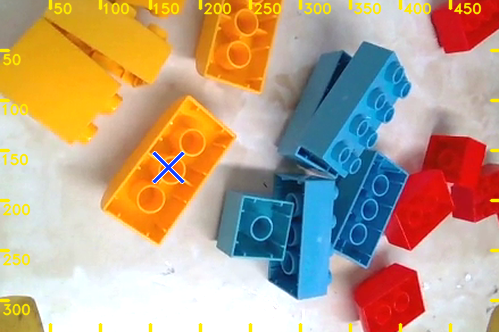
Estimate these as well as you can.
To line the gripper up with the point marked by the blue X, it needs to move 4 centimetres left.
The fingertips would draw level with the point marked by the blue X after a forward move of 12 centimetres.
